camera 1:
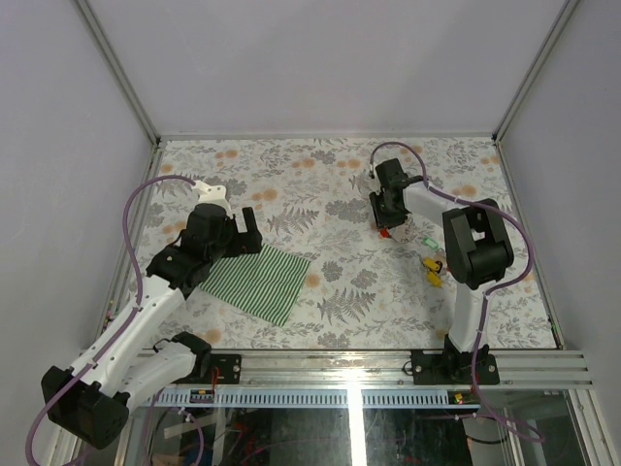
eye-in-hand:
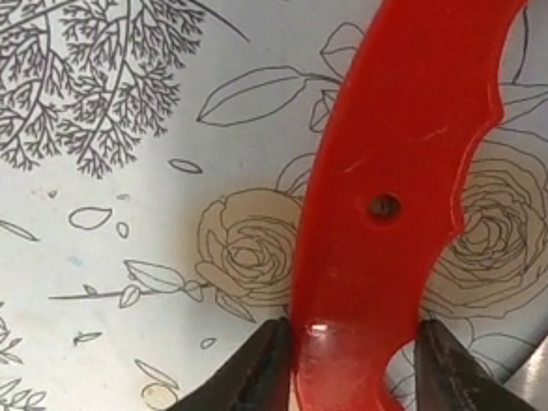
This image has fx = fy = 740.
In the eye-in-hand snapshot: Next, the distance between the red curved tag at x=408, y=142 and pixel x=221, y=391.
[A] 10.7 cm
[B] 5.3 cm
B

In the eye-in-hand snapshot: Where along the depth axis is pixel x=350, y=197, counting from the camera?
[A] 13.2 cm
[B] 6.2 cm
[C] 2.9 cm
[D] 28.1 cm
A

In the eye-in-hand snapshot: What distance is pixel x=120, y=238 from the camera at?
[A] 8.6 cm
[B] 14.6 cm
B

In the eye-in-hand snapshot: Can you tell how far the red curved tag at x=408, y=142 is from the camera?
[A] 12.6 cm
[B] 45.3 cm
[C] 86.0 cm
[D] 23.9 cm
A

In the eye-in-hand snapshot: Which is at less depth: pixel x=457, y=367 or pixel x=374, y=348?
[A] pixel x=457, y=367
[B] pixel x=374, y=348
A

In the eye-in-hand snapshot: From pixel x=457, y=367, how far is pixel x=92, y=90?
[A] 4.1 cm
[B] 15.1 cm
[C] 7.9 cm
C

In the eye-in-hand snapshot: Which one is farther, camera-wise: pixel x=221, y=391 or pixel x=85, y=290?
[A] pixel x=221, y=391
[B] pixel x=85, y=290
B

